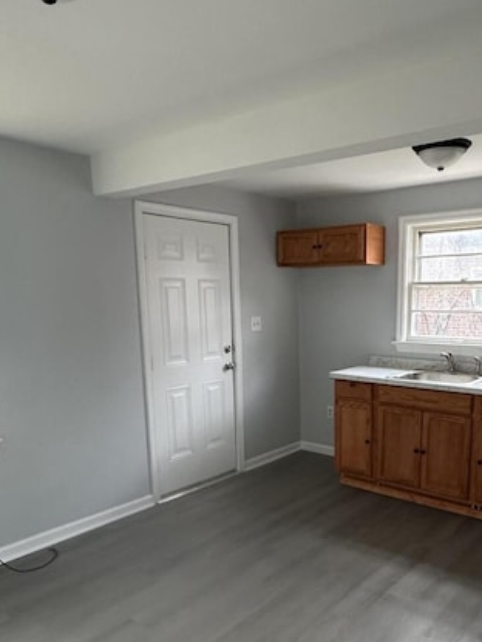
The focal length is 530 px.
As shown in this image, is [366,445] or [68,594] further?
[366,445]

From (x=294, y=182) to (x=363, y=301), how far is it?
121cm

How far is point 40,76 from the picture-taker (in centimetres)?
240

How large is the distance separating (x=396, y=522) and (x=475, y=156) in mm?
2397

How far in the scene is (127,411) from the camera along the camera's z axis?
12.5 ft

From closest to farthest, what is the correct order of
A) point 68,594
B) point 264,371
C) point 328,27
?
point 328,27
point 68,594
point 264,371

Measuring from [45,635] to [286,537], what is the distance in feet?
4.70

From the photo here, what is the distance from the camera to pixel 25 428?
10.9ft

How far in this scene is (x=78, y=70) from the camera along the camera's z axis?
7.63ft

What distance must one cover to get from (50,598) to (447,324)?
330 cm

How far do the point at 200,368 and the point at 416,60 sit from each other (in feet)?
9.18

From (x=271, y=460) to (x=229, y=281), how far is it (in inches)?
66.3

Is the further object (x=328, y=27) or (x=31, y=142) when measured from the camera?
(x=31, y=142)

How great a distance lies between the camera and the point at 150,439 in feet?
12.9

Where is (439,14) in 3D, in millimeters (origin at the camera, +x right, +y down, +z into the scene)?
(645, -952, 1757)

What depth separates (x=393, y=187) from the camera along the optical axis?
14.0ft

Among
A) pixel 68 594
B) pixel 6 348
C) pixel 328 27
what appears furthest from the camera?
pixel 6 348

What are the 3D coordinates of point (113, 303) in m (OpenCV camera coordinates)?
(-0.81, -0.08, 3.75)

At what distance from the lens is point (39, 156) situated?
3422mm

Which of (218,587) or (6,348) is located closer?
(218,587)

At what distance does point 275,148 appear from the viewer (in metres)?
2.61

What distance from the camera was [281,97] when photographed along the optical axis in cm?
254

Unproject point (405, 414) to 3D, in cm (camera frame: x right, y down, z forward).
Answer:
(122, 70, 370)
